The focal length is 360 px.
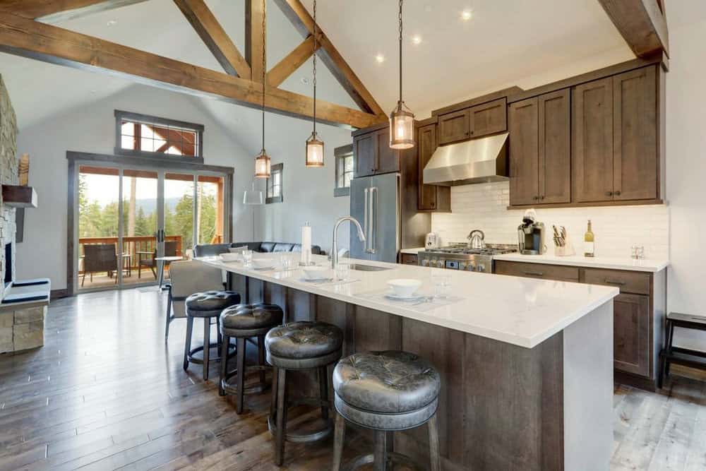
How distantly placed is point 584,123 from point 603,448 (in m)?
2.73

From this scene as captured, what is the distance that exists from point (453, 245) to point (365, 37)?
9.51 ft

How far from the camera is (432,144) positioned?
453 centimetres

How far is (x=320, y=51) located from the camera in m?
5.07

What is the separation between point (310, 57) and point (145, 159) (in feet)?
13.4

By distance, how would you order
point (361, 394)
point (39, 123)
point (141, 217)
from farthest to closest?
point (141, 217) > point (39, 123) > point (361, 394)

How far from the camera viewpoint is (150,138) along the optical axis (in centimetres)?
724

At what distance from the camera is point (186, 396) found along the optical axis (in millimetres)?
2564

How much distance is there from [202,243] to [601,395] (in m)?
7.81

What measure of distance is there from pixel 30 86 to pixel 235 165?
13.4ft

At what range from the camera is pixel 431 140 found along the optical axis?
4543mm

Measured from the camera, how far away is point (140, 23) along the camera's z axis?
171 inches

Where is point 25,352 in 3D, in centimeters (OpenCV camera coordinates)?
(-319, 114, 349)

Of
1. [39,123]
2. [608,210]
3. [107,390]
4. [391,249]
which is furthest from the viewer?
[39,123]

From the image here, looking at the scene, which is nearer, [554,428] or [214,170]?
[554,428]

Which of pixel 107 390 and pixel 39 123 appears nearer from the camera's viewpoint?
pixel 107 390

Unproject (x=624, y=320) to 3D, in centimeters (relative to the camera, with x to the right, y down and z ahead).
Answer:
(211, 66, 278)

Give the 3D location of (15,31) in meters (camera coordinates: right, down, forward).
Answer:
(-2.61, -1.58, 2.78)

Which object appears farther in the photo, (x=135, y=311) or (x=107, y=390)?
(x=135, y=311)

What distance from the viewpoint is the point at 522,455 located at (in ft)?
4.61

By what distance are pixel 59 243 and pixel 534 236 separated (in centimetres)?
739

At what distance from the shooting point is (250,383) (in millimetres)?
2789

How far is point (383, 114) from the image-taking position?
5.50 metres
